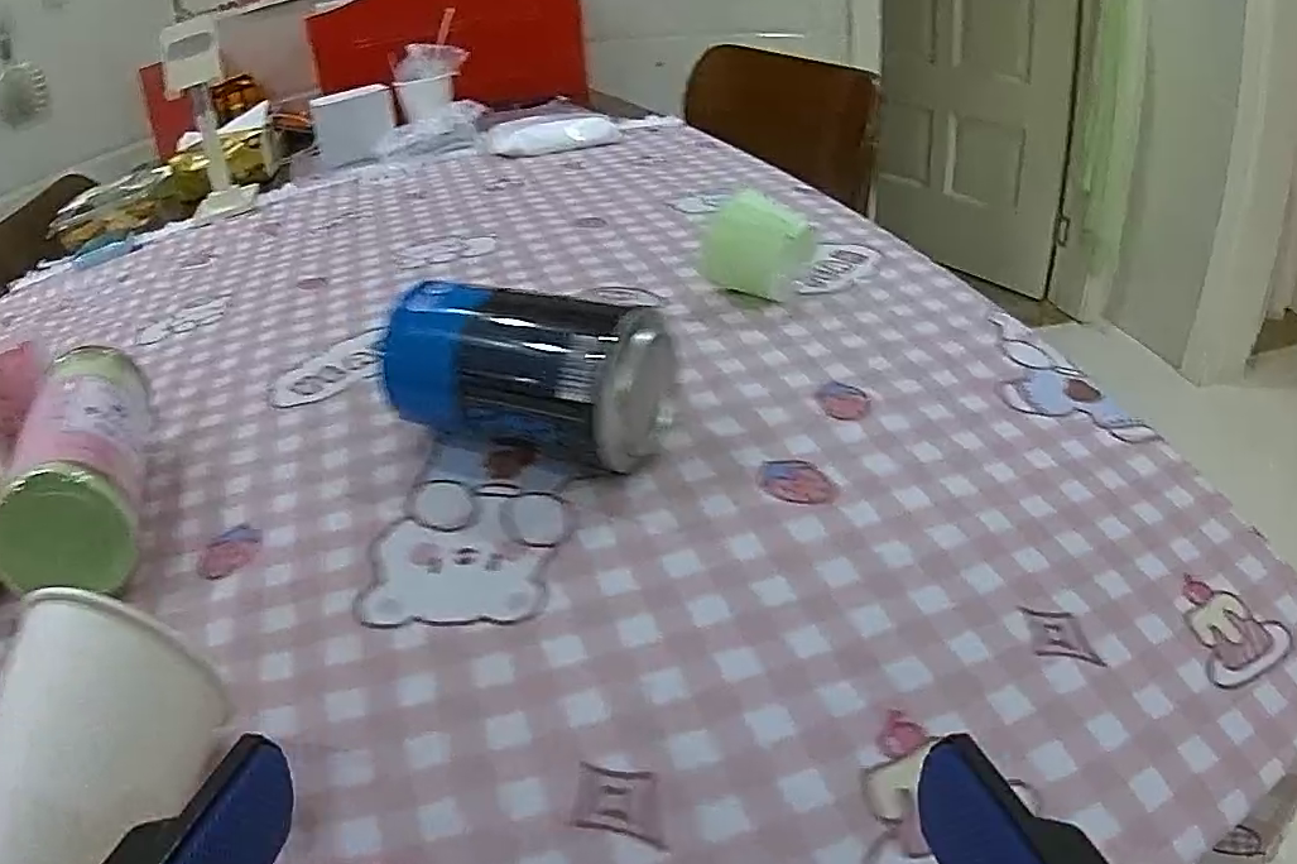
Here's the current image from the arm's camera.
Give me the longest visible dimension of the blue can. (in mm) 121 mm
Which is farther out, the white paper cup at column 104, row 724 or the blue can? The blue can
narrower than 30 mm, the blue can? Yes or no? No
